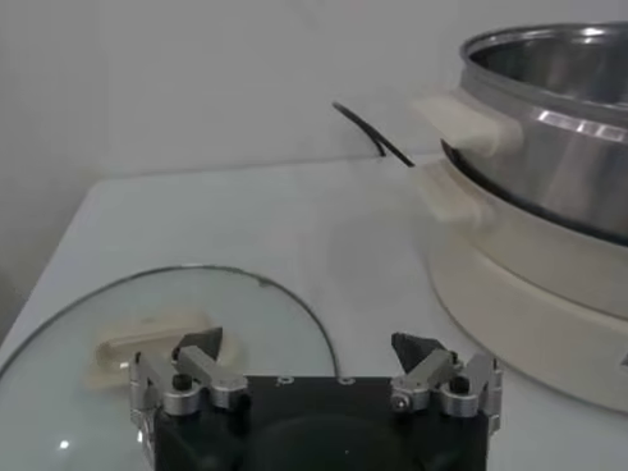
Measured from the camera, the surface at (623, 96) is 42.0 centimeters away.
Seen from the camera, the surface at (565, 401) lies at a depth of 34.3 centimeters.
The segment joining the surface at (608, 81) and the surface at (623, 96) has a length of 2.1 centimeters.
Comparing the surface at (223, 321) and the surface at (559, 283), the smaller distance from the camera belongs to the surface at (559, 283).
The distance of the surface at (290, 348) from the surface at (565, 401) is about 22.4 centimeters.
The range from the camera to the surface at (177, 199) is 58.6 centimeters.
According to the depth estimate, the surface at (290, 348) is 37.3 centimeters from the camera.
